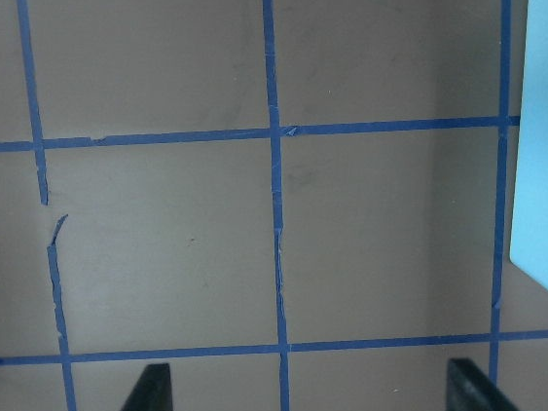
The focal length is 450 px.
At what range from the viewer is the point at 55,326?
50.4cm

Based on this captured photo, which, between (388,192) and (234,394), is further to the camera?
(234,394)

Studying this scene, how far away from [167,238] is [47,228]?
130mm

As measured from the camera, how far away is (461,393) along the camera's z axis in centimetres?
13.3

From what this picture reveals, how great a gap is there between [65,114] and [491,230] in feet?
1.532

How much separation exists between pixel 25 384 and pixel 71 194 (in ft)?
0.758

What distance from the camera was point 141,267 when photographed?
0.493m

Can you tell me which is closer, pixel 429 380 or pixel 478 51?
pixel 478 51

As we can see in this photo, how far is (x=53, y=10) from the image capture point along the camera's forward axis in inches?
17.56

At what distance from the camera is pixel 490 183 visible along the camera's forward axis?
479mm

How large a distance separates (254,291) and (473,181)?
0.868ft

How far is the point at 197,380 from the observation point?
0.516 metres

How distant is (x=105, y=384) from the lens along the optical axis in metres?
0.517

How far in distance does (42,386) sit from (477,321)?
0.501 meters

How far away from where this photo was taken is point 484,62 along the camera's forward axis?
18.01 inches

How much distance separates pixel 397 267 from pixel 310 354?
0.140m

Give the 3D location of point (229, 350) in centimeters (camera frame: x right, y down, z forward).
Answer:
(-5.1, 16.4, 51.0)

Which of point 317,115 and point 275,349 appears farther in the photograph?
point 275,349

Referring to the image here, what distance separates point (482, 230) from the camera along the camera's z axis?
488 mm

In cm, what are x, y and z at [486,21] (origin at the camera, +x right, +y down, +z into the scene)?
(21.4, -18.5, 45.1)

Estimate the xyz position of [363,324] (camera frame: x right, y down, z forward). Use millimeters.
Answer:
(101, 134, 505)
